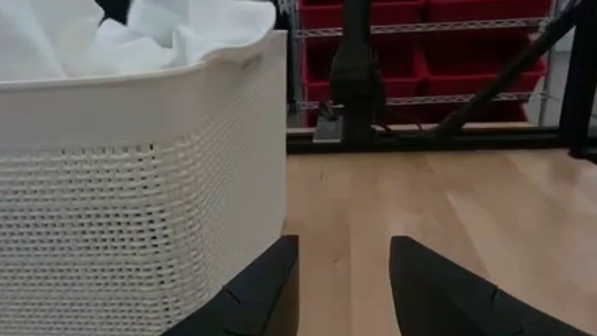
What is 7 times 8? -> It's 56.
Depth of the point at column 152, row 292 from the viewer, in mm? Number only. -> 186
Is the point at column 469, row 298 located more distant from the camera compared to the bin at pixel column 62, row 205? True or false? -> False
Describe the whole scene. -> A white woven-texture plastic basket holding white cloth or paper-like material stands on a light wooden surface at the left. Two dark gripper fingers reach in from the bottom edge. Behind, there is a black frame and a wire shelf holding red bins.
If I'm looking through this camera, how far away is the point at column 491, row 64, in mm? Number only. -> 2069
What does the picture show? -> A robot gripper's view of a light wooden surface with a white basket on it and red bins on a shelf in the background.
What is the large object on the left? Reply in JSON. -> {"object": "white woven-texture basket"}
